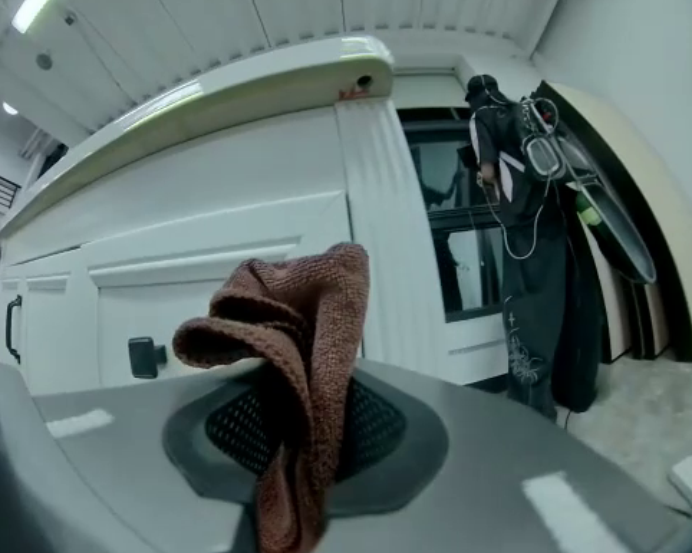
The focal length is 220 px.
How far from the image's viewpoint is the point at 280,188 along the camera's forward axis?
0.145m

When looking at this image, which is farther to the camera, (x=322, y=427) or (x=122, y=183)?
(x=122, y=183)

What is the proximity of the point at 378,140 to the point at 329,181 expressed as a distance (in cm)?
5.3

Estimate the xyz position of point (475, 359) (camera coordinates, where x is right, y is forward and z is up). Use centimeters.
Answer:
(62.0, 95.9, -40.4)

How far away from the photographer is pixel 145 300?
0.136 metres

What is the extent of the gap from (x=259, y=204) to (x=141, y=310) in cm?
13.7

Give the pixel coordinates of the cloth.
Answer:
[290,362]

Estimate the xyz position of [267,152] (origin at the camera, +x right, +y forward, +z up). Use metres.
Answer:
(-0.062, 0.150, 0.100)

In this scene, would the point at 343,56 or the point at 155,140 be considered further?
the point at 155,140

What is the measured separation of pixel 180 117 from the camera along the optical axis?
131 millimetres

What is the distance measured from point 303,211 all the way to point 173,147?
176mm

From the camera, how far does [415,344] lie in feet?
0.422

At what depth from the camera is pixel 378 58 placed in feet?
0.394

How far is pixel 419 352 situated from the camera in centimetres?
12.8

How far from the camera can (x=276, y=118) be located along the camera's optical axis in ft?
0.511

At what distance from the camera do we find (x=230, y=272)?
134mm

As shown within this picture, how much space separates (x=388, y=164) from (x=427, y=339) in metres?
0.121

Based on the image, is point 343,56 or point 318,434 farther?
point 343,56
